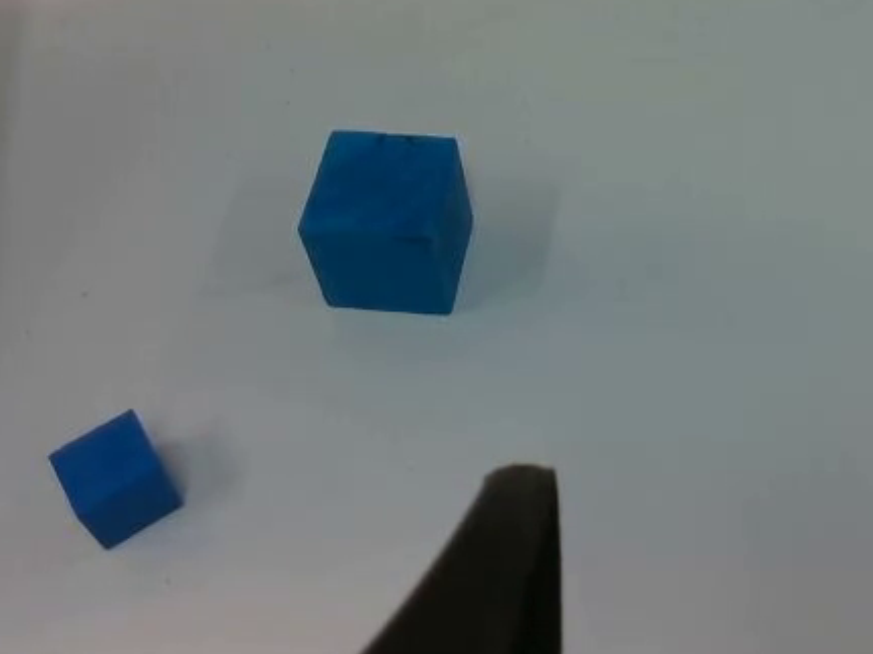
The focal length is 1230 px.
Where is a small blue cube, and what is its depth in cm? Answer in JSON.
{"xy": [112, 474], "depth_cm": 40.3}
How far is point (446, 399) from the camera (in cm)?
44.7
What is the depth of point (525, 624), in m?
0.08
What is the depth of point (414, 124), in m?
0.54
